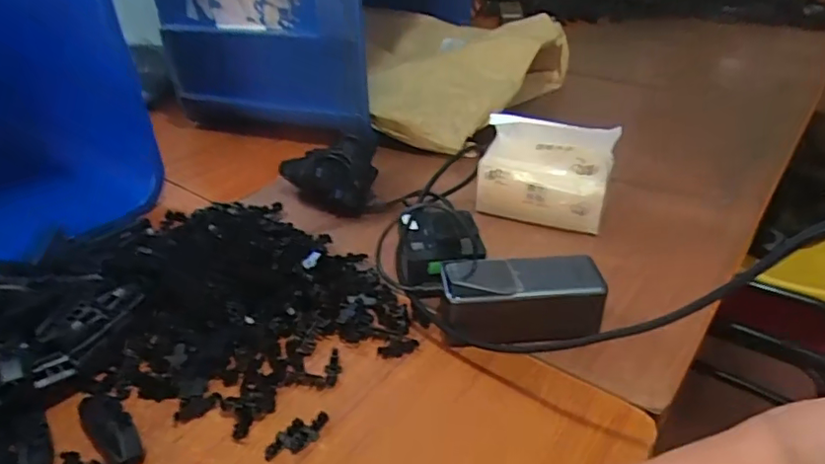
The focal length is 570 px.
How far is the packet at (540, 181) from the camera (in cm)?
60.7
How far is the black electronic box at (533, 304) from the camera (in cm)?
47.7
